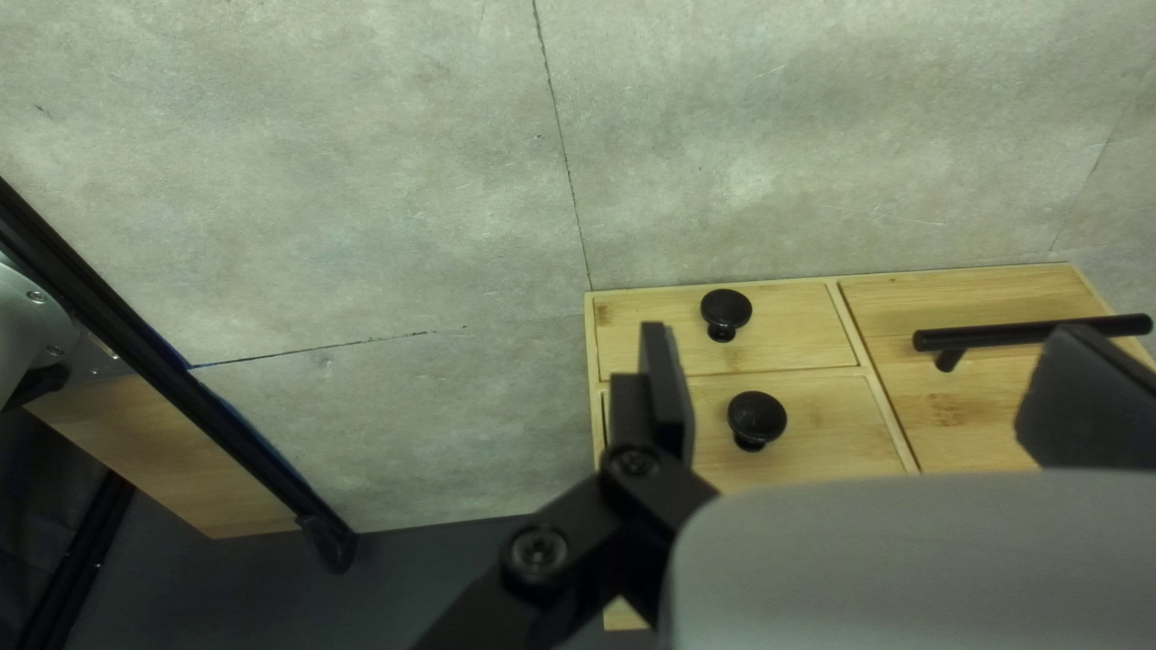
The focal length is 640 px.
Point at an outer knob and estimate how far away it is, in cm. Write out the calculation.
Location: (726, 310)
Opposite edges: (707, 330), (739, 292)
Size in the image = sqrt((739 - 707)^2 + (330 - 292)^2) = 50 px
Actual size: about 3.0 cm
Distance from the camera = focal length * actual size / size in the image = 640 * 3.0 / 50 = 38.4 cm
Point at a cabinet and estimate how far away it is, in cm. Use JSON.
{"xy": [963, 301], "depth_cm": 41.5}
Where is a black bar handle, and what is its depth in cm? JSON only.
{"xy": [1023, 332], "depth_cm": 35.1}
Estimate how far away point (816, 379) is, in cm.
38.1
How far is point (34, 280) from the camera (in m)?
0.403
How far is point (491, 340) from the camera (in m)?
0.472
